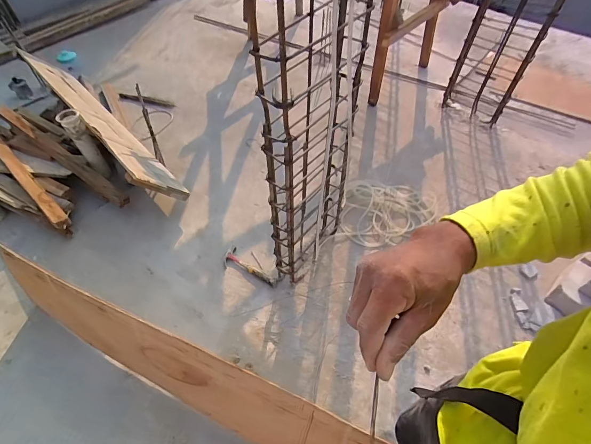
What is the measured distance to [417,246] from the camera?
291 millimetres

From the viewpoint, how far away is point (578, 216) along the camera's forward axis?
0.306 meters

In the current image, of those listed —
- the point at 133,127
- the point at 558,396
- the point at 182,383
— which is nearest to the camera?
the point at 558,396

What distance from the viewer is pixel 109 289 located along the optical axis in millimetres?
1432

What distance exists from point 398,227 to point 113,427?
1345 millimetres

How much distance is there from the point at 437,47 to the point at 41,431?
9.536ft

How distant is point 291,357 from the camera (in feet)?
4.143

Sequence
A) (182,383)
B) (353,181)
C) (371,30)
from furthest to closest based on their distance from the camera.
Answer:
(371,30) → (353,181) → (182,383)

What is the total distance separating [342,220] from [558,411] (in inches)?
53.23

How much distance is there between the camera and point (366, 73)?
2.338m

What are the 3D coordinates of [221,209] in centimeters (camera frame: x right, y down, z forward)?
(-37.2, -6.3, 168.9)

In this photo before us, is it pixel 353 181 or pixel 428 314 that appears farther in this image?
pixel 353 181

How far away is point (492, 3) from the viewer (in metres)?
1.607

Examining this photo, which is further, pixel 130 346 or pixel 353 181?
pixel 353 181

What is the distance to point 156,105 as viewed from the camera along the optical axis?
2.266 meters

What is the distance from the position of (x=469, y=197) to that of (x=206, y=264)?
1260 mm

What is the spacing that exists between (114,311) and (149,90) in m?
1.735

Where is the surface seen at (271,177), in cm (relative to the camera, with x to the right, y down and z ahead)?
(-6.6, -11.9, 90.7)

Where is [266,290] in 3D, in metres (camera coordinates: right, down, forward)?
(-0.122, 0.286, 1.413)

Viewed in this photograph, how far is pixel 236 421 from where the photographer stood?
106.1 cm

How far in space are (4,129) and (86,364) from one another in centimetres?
172.6

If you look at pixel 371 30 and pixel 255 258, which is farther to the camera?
pixel 371 30

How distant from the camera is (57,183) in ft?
5.469
